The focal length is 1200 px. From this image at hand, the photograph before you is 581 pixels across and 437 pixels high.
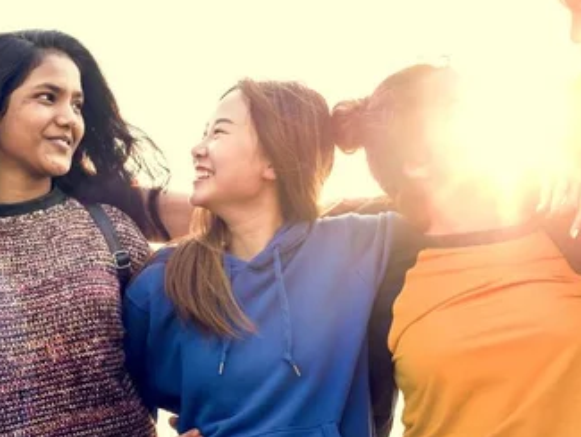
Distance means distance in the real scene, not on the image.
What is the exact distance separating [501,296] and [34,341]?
1348mm

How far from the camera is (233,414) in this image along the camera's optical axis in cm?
344

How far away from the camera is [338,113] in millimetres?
4024

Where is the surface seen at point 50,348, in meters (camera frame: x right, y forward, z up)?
(-0.70, 3.48, -0.38)

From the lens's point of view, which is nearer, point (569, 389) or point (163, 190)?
point (569, 389)

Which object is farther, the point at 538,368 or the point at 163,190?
the point at 163,190

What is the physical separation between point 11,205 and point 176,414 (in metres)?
0.86

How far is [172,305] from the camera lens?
11.9ft

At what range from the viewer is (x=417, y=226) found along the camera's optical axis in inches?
148

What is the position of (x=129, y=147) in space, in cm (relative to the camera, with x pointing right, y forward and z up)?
(-57, 424, 25)

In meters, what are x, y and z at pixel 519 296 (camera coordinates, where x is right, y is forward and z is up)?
(0.63, 3.38, -0.22)

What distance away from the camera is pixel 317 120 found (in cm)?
397

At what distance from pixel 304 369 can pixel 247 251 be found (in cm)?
54

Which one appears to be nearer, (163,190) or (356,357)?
(356,357)

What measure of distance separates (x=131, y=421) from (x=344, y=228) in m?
0.89

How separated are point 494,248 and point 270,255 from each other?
669 millimetres

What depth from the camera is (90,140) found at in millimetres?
4195

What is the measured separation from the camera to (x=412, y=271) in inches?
141

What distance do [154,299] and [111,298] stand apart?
0.43 ft

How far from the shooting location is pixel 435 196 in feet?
12.4

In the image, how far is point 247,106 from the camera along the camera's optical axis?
12.9 feet
